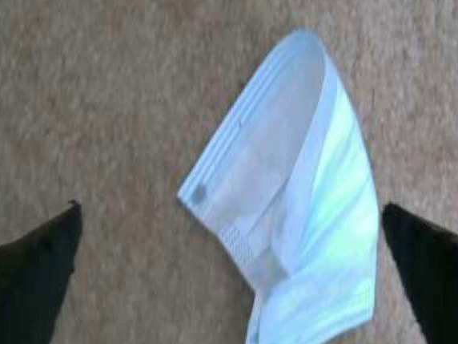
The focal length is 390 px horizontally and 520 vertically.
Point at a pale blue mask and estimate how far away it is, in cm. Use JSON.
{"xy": [299, 216], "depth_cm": 19.4}
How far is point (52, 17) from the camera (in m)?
0.169
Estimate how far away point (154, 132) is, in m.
0.187
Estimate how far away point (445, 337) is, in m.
0.096
